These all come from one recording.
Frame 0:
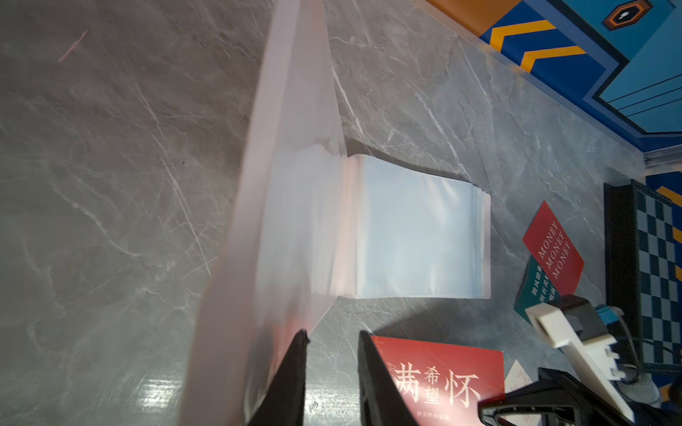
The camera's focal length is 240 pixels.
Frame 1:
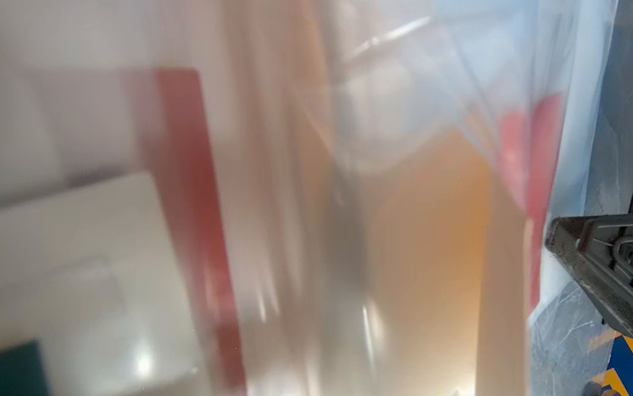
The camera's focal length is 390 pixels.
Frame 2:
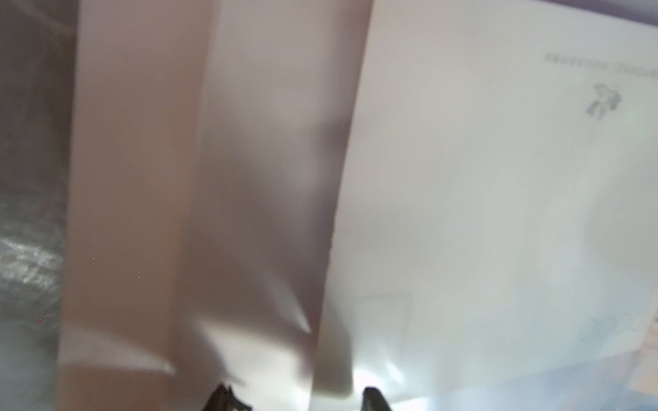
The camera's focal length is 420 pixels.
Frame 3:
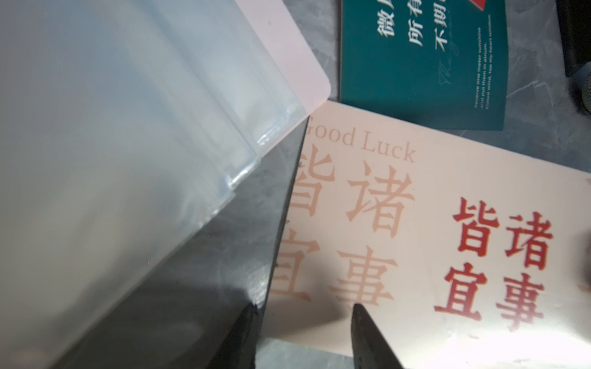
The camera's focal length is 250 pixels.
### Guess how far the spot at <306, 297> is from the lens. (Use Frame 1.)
9.8 centimetres.

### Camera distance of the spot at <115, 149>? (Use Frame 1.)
6.4 centimetres.

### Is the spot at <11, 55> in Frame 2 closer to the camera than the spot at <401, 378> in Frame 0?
Yep.

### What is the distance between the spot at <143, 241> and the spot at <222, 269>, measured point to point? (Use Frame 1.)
1.6 centimetres.

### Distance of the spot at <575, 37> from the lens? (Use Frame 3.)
20.3 centimetres.

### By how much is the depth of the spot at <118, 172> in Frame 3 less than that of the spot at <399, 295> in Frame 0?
19.1 centimetres.

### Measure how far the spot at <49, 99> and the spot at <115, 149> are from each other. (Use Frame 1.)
0.9 centimetres.

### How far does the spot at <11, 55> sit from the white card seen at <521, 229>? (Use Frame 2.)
12.1 centimetres.

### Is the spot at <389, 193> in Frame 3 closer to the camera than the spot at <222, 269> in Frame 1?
Nope.

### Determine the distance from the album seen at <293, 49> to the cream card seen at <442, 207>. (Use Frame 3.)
8.8 centimetres.

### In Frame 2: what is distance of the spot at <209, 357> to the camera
10.6 centimetres.

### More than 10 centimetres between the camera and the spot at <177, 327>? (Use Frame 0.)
Yep.

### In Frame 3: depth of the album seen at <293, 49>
10.0 centimetres.

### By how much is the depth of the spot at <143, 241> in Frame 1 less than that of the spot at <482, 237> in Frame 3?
3.6 centimetres.

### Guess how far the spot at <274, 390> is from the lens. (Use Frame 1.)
9.5 centimetres.

